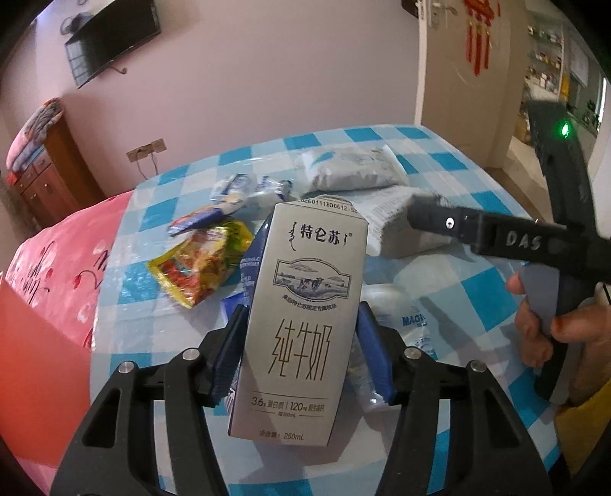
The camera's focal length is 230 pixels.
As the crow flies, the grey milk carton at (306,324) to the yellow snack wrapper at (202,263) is 5 inches.
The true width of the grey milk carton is 2 inches.
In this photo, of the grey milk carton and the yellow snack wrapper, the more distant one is the yellow snack wrapper.
